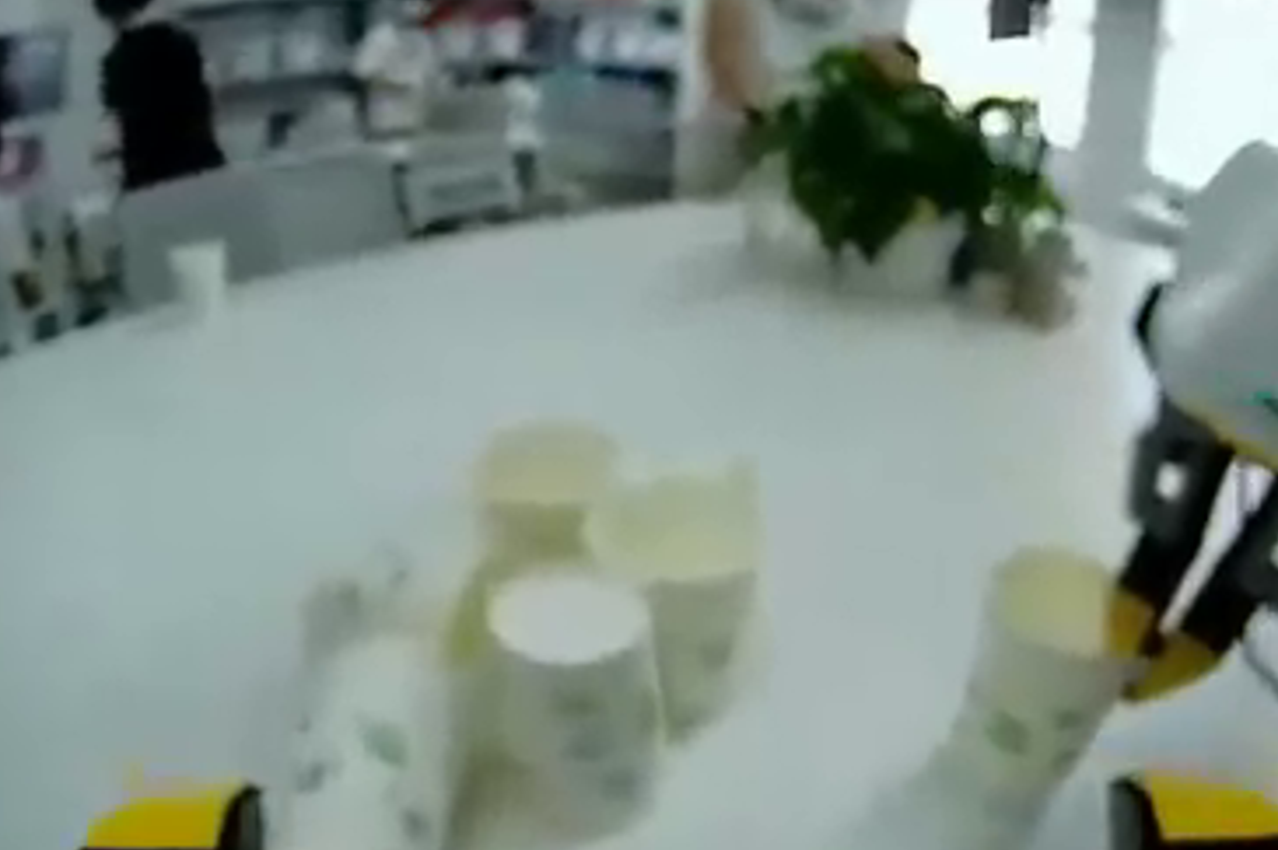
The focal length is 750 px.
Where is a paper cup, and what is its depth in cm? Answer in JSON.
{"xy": [572, 631], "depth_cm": 24.3}
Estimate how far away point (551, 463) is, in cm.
34.0
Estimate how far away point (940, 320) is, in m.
0.838
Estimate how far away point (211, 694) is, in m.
0.293
